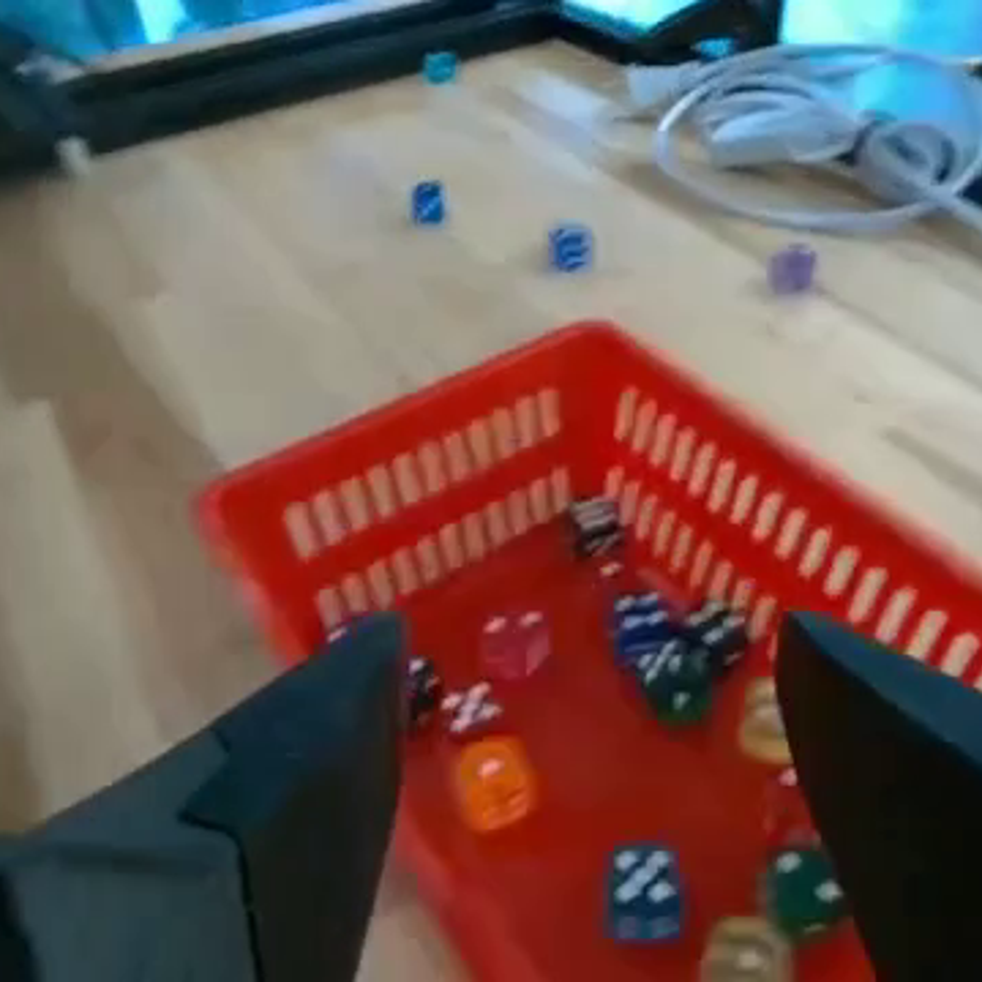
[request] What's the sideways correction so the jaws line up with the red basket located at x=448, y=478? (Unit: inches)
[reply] left 1.2
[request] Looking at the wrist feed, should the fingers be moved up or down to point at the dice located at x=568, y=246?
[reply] up
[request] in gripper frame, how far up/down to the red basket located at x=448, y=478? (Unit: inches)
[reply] down 0.8
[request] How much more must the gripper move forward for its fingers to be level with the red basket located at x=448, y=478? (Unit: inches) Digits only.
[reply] 4.5
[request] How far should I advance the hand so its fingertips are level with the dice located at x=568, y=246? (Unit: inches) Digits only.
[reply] 10.9
